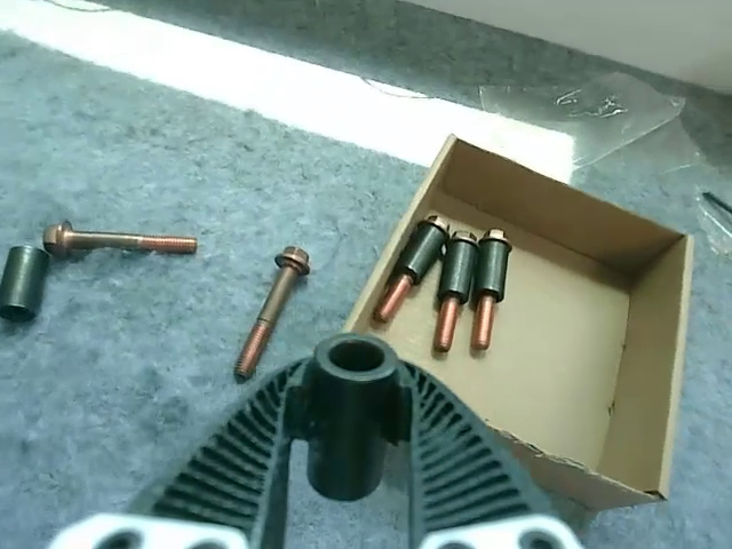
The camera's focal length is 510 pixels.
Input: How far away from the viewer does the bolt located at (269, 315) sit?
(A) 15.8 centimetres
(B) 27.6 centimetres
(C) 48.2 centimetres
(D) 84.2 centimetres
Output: B
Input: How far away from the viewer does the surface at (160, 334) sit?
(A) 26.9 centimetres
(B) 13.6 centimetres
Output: A
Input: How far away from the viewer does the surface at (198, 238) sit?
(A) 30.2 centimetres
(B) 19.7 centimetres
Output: A
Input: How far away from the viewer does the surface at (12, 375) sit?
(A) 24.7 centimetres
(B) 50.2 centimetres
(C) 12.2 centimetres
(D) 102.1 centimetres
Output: A
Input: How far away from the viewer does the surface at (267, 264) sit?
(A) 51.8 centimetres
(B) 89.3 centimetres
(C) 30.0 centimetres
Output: C
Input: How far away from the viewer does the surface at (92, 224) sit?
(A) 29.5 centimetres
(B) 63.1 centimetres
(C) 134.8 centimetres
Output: A
